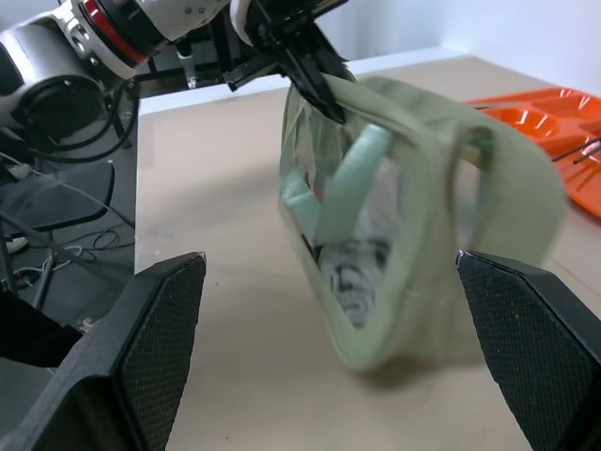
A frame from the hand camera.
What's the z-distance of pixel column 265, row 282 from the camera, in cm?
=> 35.1 cm
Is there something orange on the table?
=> Yes, there is an orange tray on the table.
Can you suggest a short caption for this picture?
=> Robot arm gripping a pale green bag
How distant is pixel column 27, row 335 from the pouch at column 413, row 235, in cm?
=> 104.0 cm
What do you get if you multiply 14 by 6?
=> 14 multiplied by 6 is 84.
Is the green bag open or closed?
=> The green bag is open, so you can see inside it.
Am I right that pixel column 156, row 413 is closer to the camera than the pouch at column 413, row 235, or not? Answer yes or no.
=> Yes
